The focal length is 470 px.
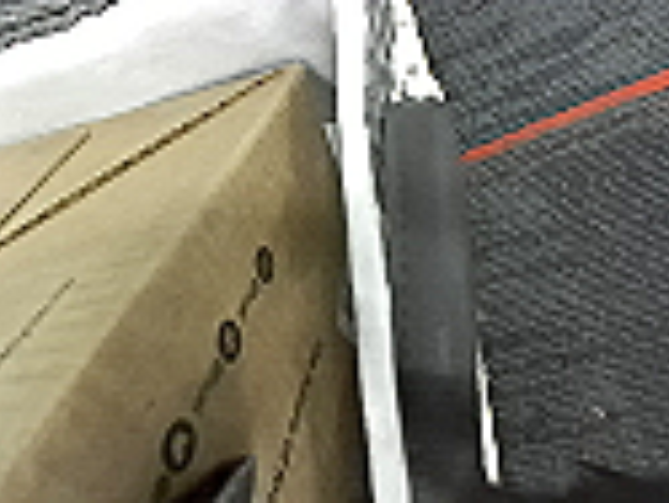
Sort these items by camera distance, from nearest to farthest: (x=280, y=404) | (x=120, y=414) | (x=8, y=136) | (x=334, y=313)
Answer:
(x=120, y=414)
(x=280, y=404)
(x=334, y=313)
(x=8, y=136)

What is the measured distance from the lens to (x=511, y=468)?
0.26 meters

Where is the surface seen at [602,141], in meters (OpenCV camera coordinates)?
(0.151, -0.062, 0.262)

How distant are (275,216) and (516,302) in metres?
0.18

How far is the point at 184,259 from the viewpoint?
0.11 m

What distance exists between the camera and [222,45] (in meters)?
0.19

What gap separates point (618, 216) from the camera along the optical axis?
0.843 feet

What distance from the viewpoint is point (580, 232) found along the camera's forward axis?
0.26 metres

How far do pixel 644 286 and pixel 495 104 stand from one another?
0.13 meters

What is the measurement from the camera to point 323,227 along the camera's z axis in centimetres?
18.1

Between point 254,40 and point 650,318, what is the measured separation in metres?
0.24

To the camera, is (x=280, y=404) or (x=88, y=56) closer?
(x=280, y=404)

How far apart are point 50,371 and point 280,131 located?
10.9 cm

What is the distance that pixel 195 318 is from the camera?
0.11m

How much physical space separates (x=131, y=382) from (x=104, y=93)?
175 mm

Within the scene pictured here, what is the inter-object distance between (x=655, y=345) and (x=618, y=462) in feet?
0.21

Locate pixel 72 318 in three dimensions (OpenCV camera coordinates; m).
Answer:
(-0.054, 0.014, 0.097)

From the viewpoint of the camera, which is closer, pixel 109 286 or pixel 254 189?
pixel 109 286

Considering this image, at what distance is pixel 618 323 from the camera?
0.25 m

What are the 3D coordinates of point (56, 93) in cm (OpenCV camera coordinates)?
(-13.0, -7.4, 21.8)

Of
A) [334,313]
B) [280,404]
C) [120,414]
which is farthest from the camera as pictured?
[334,313]

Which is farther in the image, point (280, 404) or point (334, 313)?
point (334, 313)

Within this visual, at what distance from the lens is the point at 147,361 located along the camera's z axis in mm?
93
